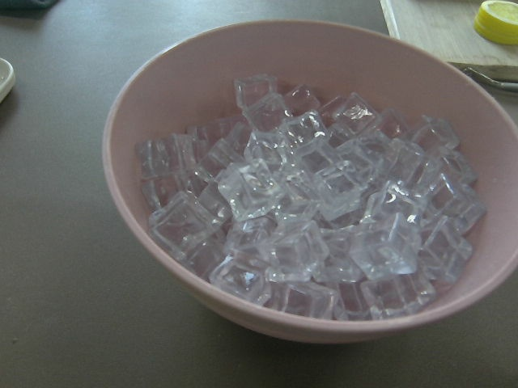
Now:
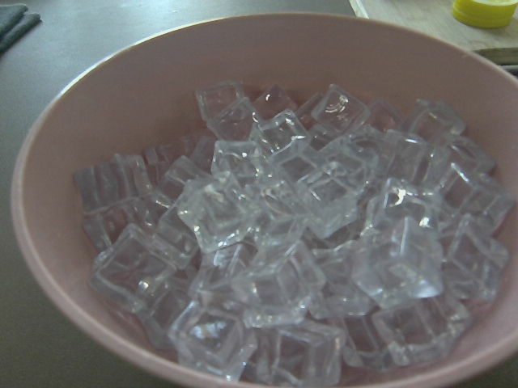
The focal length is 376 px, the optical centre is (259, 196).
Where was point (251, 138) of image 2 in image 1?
[279, 130]
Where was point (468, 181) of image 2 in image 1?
[451, 190]
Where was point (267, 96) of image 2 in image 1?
[295, 92]
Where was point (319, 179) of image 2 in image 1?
[332, 173]
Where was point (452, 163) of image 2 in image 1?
[441, 173]
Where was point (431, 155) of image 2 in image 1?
[426, 164]
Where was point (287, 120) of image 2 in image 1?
[311, 117]
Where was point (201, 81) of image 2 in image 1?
[240, 72]
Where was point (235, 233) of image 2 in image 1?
[262, 208]
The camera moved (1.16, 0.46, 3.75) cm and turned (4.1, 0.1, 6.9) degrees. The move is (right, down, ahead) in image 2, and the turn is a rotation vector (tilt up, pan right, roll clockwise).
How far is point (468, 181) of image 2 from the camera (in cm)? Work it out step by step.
In image 1: (451, 190)
Lens distortion: small
Corrected for the turn = (451, 190) rotated by (-4.1, -0.1, -6.9) degrees = (450, 194)
Parallax in x = 450 - 468 = -18 px
Pixels from centre = 450 - 259 = 191 px
Depth = (focal length · move right - pixels from centre · move ahead) / parallax = (376 · 1.16 - 191 · 3.75) / (-18) = (436.16 - 716.25) / (-18) = -280.09 / (-18) = 15.6 cm
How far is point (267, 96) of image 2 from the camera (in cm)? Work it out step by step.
In image 1: (295, 92)
Lens distortion: small
Corrected for the turn = (295, 92) rotated by (-4.1, -0.1, -6.9) degrees = (283, 117)
Parallax in y = 117 - 96 = 21 px
Pixels from centre = 117 - 196 = -79 px
Depth = (focal length · move down - pixels from centre · move ahead) / parallax = (376 · 0.46 - (-79) · 3.75) / 21 = (172.96 - (-296.25)) / 21 = 469.21 / 21 = 22.3 cm
